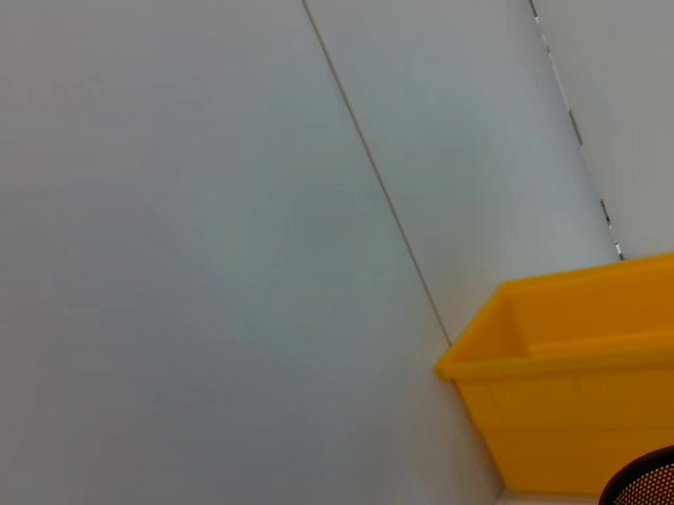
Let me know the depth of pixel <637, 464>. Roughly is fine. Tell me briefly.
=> 12 inches or so.
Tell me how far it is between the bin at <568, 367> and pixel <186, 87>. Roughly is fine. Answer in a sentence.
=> They're about 11 inches apart.
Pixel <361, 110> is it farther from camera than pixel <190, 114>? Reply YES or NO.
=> YES
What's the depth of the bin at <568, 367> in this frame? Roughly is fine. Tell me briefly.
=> Looks like 16 inches.
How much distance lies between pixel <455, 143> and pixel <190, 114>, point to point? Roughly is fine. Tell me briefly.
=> Estimated: 11 inches.
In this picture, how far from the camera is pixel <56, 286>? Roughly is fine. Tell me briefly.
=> Around 11 inches.
